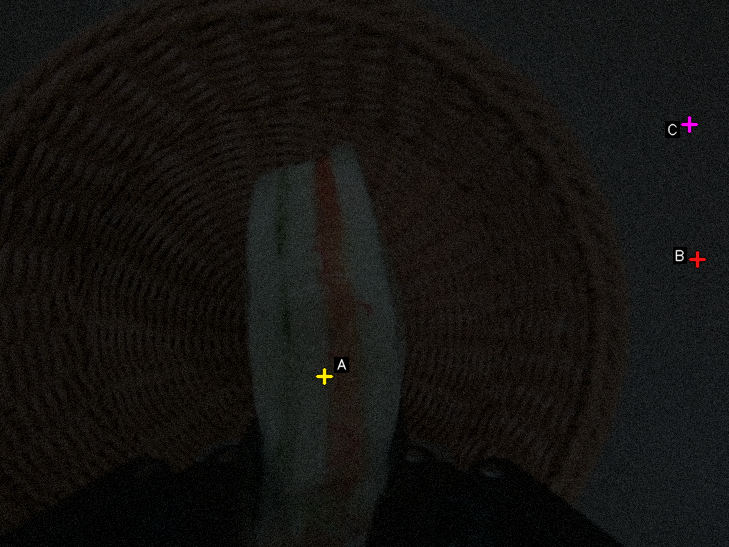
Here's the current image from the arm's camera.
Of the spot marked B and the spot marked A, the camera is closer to the spot marked A.
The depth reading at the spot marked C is 24.1 cm.
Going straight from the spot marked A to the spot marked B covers 23.9 cm.
